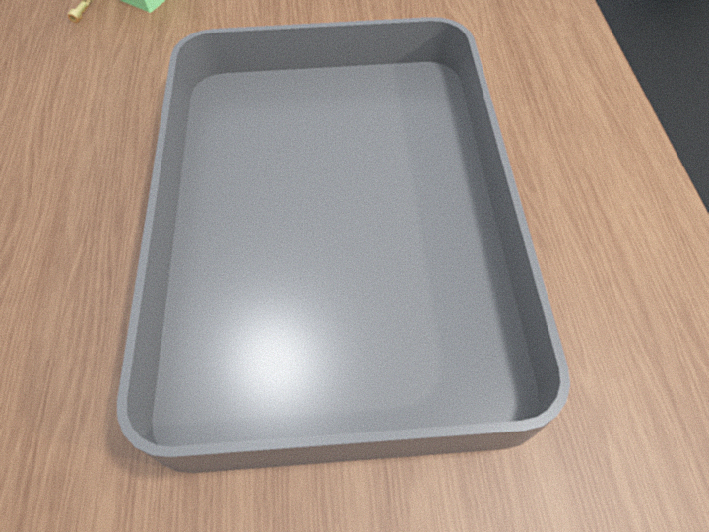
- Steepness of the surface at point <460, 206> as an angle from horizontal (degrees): 0°
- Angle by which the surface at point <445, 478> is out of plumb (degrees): 90°
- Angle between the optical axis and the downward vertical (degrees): 31°
